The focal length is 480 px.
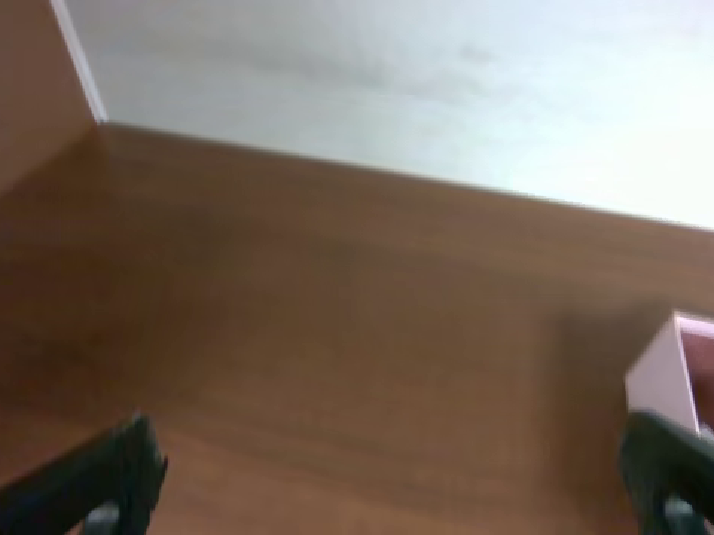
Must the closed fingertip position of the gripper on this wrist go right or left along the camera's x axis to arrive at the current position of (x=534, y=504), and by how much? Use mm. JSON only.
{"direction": "right", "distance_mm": 126}

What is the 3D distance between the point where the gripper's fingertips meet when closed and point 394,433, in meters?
0.31

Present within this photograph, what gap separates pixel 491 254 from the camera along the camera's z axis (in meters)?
0.55

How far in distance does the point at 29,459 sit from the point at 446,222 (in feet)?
1.50

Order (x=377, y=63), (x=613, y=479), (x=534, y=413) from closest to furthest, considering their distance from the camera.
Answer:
(x=613, y=479), (x=534, y=413), (x=377, y=63)

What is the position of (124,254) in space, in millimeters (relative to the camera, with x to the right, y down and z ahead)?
(-249, -14, 540)

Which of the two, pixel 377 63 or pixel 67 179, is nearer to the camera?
pixel 377 63

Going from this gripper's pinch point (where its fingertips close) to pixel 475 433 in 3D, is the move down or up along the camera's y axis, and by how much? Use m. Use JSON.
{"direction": "down", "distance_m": 0.103}

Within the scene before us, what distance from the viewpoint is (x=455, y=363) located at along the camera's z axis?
0.44 metres

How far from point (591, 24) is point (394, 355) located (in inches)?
15.31

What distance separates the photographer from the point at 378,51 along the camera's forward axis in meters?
0.56

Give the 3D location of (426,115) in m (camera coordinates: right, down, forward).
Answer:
(0.087, -0.189, 0.594)

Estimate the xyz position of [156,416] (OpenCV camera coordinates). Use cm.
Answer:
(-16.1, 12.1, 40.2)

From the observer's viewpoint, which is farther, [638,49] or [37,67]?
[37,67]

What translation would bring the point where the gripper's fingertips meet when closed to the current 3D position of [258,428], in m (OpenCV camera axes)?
(-0.086, 0.096, 0.300)

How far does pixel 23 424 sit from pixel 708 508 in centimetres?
46.4

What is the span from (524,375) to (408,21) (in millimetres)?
393

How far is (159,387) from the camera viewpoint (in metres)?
0.42

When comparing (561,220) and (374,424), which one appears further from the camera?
(561,220)

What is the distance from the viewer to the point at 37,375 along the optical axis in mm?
430

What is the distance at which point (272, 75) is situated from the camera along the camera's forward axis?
61.8 cm

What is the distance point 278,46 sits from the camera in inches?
23.23

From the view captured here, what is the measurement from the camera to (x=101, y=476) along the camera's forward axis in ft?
0.27

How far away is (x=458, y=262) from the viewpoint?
0.54m

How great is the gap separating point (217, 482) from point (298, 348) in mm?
131

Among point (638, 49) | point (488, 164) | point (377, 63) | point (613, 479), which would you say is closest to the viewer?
point (613, 479)

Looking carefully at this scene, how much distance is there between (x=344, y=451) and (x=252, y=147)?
0.47 metres
